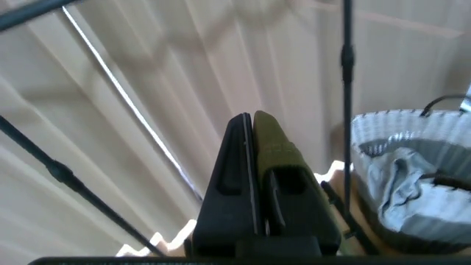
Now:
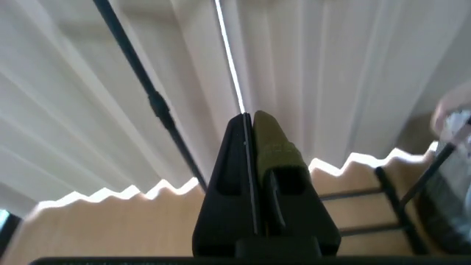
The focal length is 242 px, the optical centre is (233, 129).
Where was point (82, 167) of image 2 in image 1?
[31, 251]
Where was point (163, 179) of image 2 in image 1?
[124, 244]
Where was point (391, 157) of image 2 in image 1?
[332, 171]
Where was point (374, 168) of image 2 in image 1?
[319, 182]
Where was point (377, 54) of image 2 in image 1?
[268, 87]
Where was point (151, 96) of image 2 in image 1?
[49, 165]
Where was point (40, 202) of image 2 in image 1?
out of view
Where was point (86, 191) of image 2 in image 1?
out of view
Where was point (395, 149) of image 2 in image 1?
[331, 162]
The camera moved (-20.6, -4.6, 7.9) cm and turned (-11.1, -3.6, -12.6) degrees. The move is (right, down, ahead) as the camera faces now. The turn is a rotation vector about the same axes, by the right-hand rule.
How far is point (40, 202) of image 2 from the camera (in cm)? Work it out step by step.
Same point in image 1: out of view, so can't triangulate
Depth ~ 138.0 cm
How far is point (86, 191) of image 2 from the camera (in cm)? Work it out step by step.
Same point in image 1: out of view, so can't triangulate
Depth ~ 129.9 cm
